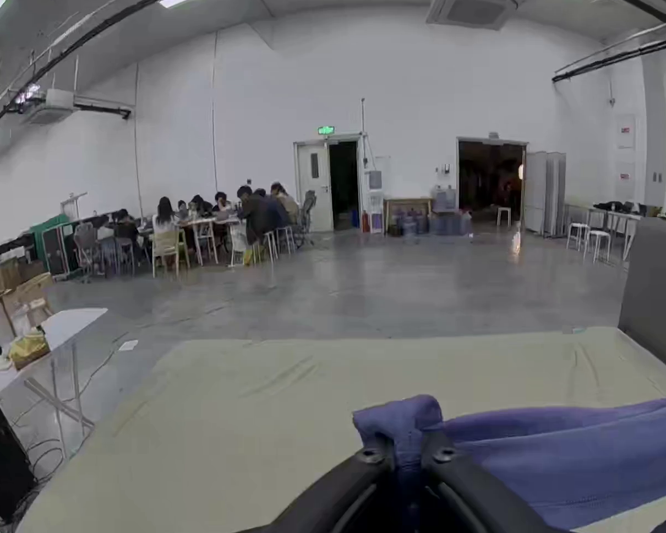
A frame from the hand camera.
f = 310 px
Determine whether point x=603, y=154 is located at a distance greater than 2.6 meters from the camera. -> Yes.
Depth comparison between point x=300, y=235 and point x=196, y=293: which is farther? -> point x=300, y=235
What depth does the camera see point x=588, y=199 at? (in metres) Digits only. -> 5.77
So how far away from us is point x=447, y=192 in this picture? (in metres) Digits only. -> 6.10
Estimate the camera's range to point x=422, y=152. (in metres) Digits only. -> 6.28
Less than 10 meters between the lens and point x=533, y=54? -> Yes.
